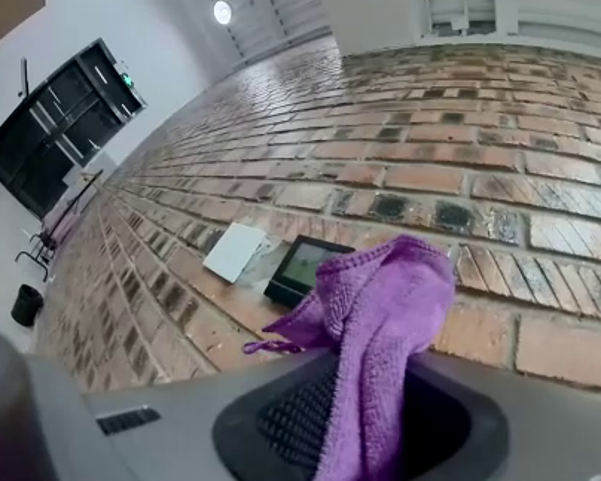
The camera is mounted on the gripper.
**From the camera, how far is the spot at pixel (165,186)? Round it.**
Approx. 84 centimeters.

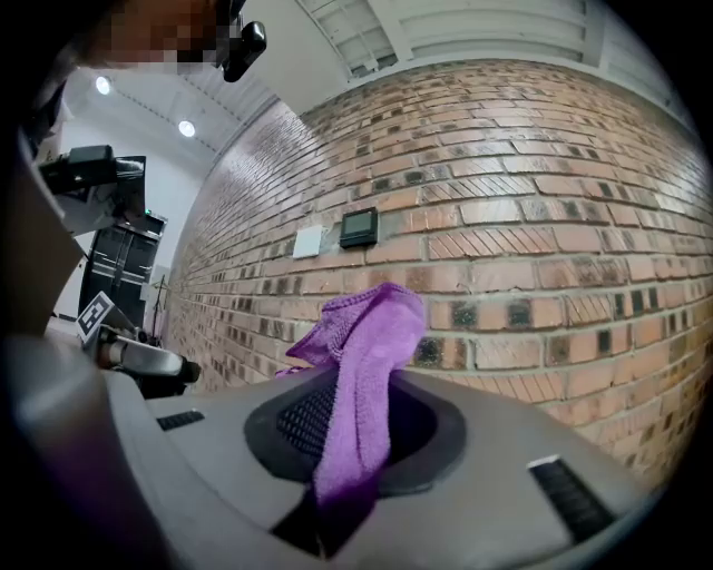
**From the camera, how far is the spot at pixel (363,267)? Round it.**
Approx. 35 centimeters.

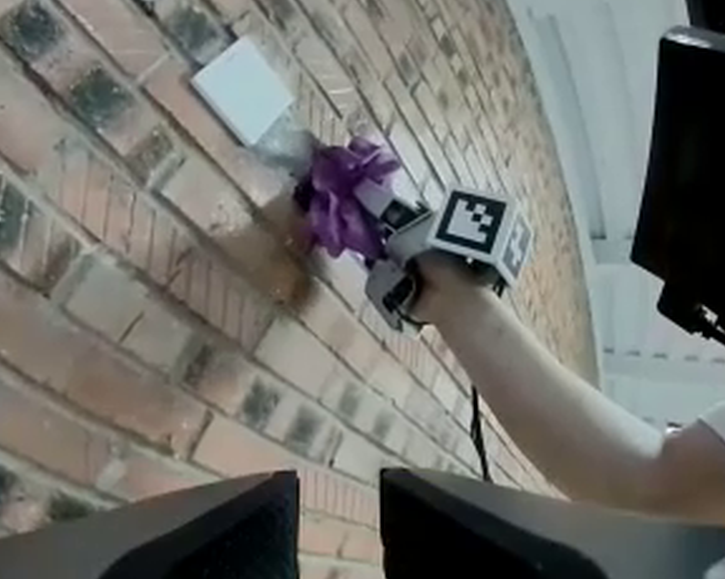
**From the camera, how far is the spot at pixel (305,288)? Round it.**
Approx. 43 centimeters.

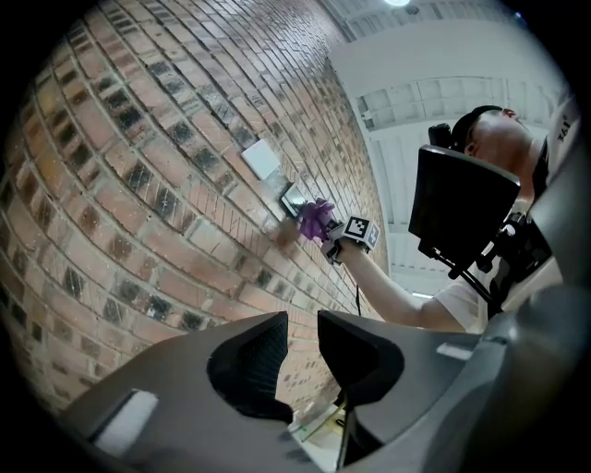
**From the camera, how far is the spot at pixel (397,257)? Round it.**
Approx. 239 centimeters.

